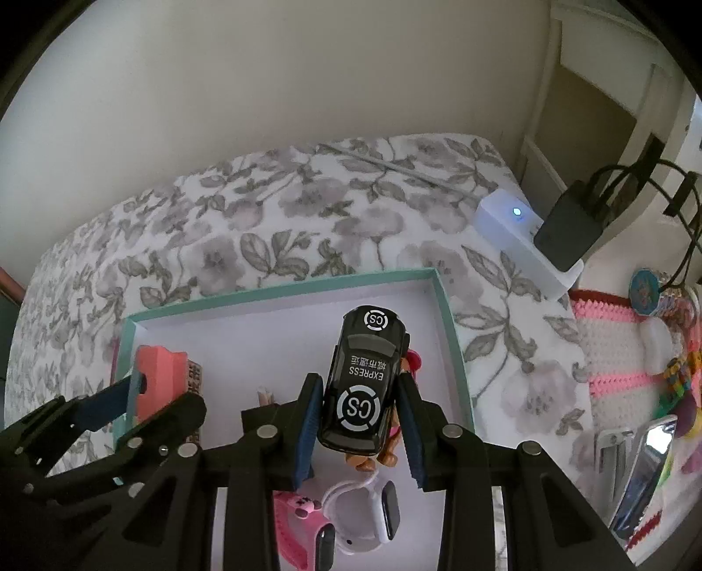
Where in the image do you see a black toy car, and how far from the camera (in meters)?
(362, 378), 0.110 meters

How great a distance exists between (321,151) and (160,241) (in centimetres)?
24.6

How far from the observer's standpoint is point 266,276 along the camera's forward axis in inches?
9.39

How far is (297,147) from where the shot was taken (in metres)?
0.327

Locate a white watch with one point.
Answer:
(369, 518)

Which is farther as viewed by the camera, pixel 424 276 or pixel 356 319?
pixel 424 276

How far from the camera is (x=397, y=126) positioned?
0.345m

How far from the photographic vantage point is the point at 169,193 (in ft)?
1.078

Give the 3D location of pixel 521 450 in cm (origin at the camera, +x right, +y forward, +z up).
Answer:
(5.3, 6.5, -4.5)

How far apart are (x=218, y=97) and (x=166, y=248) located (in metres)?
0.252

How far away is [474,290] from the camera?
0.213 m

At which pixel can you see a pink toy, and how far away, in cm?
(303, 527), 11.8 cm

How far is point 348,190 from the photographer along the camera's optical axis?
274mm

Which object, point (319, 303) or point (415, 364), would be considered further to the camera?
point (319, 303)

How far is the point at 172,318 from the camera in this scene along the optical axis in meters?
0.213

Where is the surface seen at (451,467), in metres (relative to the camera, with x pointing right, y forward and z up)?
(0.029, 0.067, -0.047)

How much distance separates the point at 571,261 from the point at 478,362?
115 mm

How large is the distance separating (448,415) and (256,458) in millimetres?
144

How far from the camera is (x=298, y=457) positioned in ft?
0.241

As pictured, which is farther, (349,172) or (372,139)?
(372,139)
